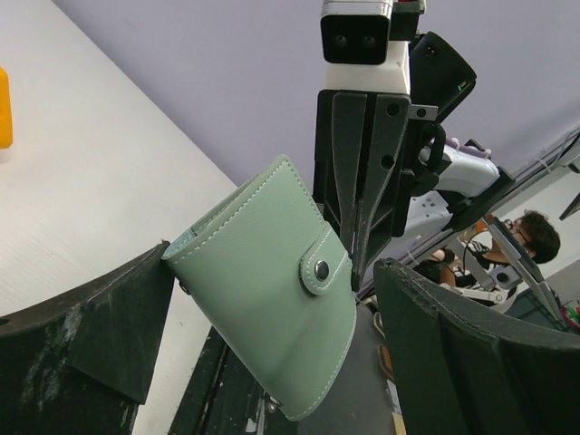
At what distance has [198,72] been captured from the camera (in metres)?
0.734

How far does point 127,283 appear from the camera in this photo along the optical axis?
10.6 centimetres

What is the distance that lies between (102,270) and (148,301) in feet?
0.948

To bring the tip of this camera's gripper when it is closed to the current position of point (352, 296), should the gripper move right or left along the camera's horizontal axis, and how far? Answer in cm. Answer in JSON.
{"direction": "right", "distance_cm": 4.0}

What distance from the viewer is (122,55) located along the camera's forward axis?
728 millimetres

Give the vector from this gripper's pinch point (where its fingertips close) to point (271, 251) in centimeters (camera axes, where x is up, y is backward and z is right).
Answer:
(0.7, 0.3, -0.2)

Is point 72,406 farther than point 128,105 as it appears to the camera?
No

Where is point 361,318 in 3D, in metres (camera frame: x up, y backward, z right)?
(-0.234, -0.857, 0.166)

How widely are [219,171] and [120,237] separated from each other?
1.258 feet

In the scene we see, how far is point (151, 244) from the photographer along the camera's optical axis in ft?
1.470

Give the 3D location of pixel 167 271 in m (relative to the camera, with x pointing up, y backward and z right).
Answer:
(-0.019, -0.134, -0.048)

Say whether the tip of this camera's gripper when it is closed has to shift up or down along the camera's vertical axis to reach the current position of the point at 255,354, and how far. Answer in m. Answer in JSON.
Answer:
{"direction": "down", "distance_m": 0.036}

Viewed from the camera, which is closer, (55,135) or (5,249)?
(5,249)

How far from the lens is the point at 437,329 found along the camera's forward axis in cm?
8.6

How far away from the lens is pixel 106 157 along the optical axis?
490 mm

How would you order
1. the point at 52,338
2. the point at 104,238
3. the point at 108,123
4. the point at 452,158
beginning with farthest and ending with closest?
1. the point at 108,123
2. the point at 452,158
3. the point at 104,238
4. the point at 52,338

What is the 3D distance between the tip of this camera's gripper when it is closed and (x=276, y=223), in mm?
18

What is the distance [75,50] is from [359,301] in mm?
797

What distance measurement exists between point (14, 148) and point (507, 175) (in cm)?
62.6

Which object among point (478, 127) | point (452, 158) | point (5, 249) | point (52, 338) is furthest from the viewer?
point (478, 127)

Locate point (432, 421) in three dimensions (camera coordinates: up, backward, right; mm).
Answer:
(-51, -90, 36)

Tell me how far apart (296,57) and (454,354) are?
2.392 ft

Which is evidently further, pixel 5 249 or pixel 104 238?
pixel 104 238

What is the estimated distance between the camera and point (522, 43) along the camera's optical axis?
26.29 inches

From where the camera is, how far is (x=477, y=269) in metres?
0.831

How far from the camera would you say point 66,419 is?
7.5 centimetres

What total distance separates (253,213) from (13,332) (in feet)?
0.287
